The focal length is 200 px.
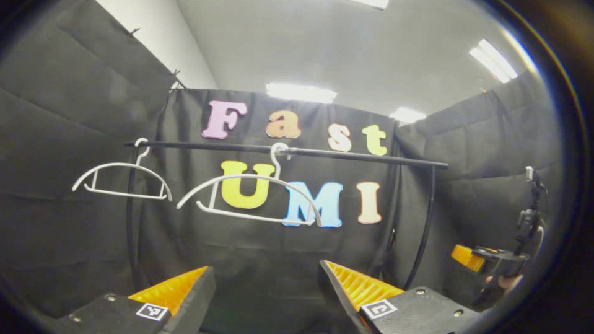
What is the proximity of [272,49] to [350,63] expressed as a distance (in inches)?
40.50

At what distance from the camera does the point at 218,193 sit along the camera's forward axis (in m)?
1.10

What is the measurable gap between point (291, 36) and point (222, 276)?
273.0 cm

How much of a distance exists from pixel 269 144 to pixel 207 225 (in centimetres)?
71.8

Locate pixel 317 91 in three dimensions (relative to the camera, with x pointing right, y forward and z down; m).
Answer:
(0.349, 2.828, -1.302)

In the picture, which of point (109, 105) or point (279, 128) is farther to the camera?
point (279, 128)

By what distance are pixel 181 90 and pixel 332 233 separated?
5.249 ft

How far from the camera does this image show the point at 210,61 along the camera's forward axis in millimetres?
2278

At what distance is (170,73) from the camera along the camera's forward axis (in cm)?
118.2

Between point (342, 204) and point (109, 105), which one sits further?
point (342, 204)

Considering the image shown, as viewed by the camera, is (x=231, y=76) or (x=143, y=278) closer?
(x=143, y=278)

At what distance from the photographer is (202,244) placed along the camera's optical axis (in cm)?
99.7

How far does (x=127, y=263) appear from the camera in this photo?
72.5 cm

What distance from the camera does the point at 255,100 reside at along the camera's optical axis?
1380 mm

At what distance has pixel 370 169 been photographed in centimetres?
135.3

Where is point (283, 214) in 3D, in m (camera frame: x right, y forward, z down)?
(-0.076, 1.154, 0.320)

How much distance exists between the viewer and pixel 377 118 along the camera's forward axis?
1.51 metres
